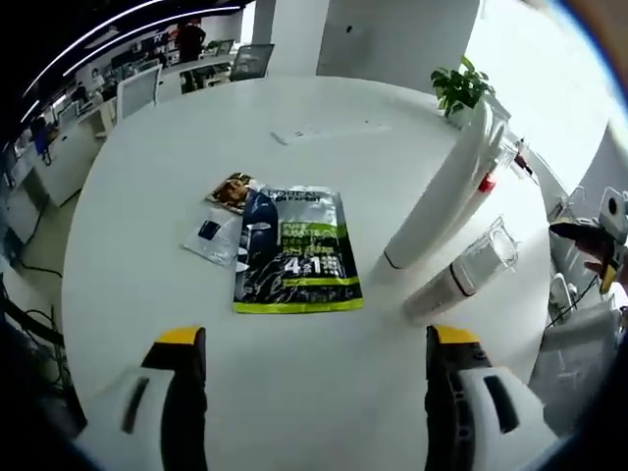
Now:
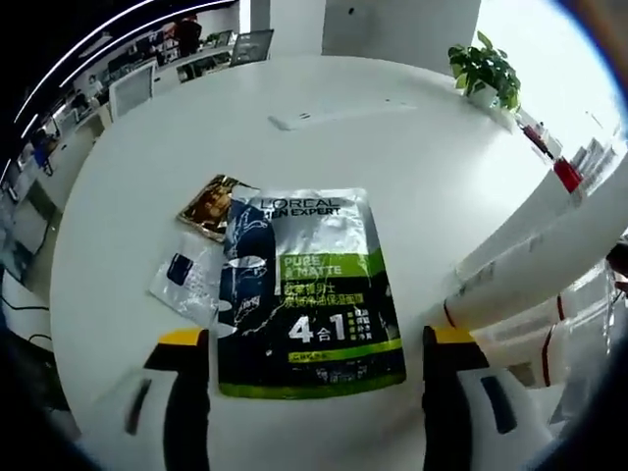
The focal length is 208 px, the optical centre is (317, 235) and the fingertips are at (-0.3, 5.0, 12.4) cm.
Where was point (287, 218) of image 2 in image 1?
[286, 202]
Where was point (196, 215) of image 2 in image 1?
[221, 197]
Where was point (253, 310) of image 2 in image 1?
[261, 254]
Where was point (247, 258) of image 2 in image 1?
[259, 223]
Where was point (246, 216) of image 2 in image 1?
[258, 199]
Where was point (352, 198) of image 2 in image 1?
[329, 192]
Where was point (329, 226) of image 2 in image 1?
[312, 208]
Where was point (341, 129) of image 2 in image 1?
[327, 145]
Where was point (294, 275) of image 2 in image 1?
[289, 233]
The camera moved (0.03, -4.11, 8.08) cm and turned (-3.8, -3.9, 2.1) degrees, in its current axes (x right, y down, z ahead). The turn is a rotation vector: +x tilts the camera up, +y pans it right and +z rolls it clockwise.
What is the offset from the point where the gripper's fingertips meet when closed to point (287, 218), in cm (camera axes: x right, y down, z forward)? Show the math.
Same point in image 1: (286, 202)
Lens distortion: small
With the camera's turn undone = (286, 202) rotated by (3.8, 3.9, -2.1) degrees = (299, 189)
Shift in y = 189 - 218 = -29 px
Pixels from centre = 189 - 235 = -46 px
Depth = (focal length * move down - pixels from centre * move ahead) / shift = (208 * (-4.11) - (-46) * 8.08) / (-29) = (-854.88 - (-371.68)) / (-29) = -483.2 / (-29) = 16.7 cm
Right of the camera = (x - centre x) * depth / focal length = (287 - 317) * 16.7 / 208 = -2.4 cm
Down from the camera = (y - centre y) * depth / focal length = (218 - 235) * 16.7 / 208 = -1.4 cm
From the fingertips = (right, down, depth) - fingertips = (-2.4, -1.4, 16.7) - (-0.3, 5.0, 12.4) = (-2.1, -6.4, 4.3) cm
Is that point where the fingertips would close? no
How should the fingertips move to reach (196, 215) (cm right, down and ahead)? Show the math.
Same point in image 1: (221, 197)
Lens distortion: too large to triangulate
Depth by eye: about 15.8 cm
Right of the camera: about -10.5 cm
Down from the camera: about -1.8 cm
From the fingertips = (right, down, depth) - fingertips = (-10.5, -1.8, 15.8) - (-0.3, 5.0, 12.4) = (-10.2, -6.8, 3.4) cm
Is that point where the fingertips would close? no
